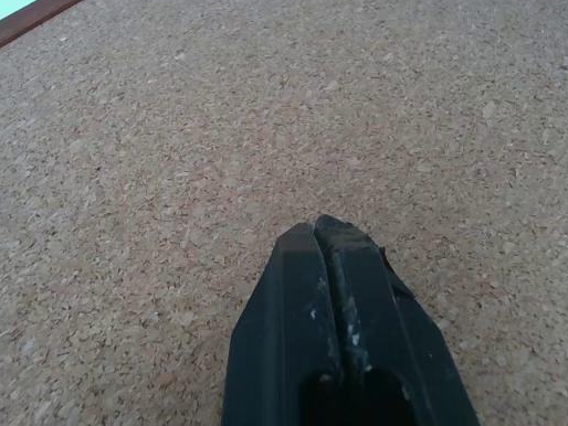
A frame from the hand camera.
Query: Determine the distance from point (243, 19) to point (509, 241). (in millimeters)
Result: 135 mm
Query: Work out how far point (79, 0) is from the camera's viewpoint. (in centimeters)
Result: 20.4 cm
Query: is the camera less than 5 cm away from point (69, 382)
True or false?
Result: false
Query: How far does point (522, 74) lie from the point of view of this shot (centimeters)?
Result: 14.1 cm
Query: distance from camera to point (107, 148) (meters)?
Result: 0.137 m
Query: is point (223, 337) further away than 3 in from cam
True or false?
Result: true
